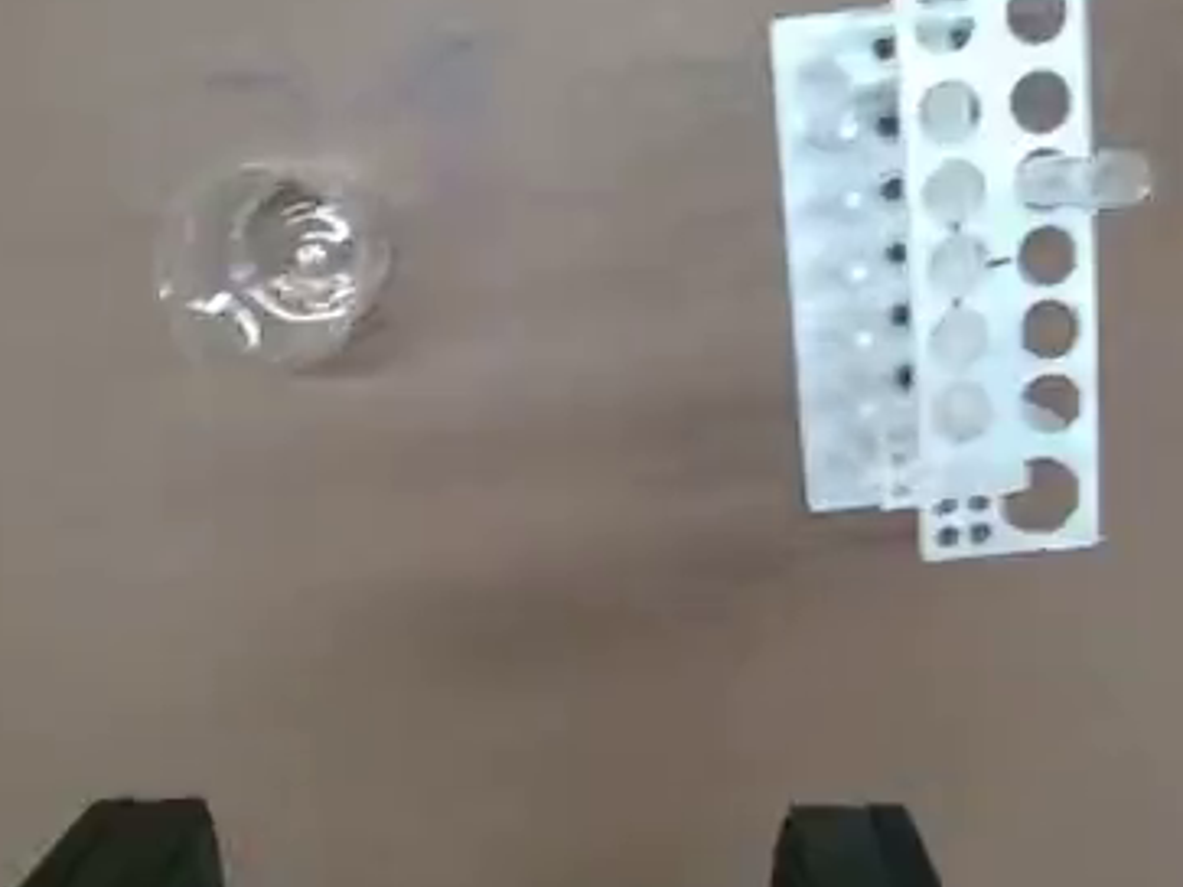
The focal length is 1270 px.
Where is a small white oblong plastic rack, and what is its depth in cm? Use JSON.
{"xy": [992, 37], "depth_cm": 45.2}
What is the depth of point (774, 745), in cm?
60.2
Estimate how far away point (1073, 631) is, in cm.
59.6
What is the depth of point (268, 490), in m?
0.573
